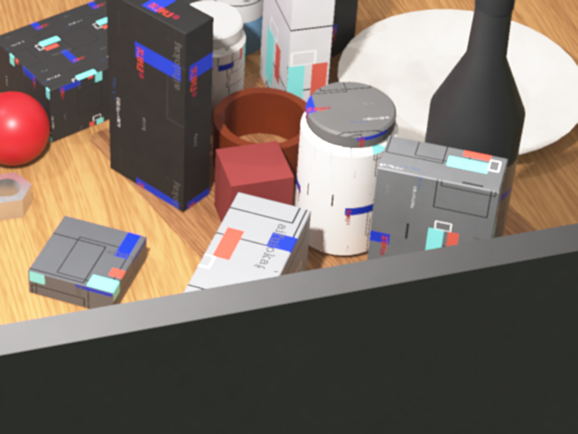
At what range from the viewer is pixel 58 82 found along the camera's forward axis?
1.510 meters

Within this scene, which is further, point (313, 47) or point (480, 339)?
point (313, 47)

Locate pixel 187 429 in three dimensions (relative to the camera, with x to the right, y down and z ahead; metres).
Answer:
(-0.053, 0.110, 0.856)

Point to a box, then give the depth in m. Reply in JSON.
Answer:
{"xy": [161, 97], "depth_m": 1.412}

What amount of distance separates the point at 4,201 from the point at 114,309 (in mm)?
660

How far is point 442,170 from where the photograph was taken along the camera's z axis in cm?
125.0

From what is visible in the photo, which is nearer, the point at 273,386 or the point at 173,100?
the point at 273,386

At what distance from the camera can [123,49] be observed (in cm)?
141.4

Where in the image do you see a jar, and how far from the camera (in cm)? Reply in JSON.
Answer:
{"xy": [342, 163], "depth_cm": 136.8}

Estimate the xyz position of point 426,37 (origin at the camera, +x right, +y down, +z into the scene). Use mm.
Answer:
(140, -182, 1681)

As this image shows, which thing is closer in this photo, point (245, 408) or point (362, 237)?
point (245, 408)

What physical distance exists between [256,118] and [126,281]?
0.247 m

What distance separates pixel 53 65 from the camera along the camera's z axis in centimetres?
152.9

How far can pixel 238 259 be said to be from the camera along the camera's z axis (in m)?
1.325

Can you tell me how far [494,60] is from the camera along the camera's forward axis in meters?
1.255

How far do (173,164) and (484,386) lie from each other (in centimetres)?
59.5

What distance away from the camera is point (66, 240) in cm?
140.1

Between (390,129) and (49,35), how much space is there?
1.244 feet

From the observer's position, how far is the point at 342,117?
1.371 meters
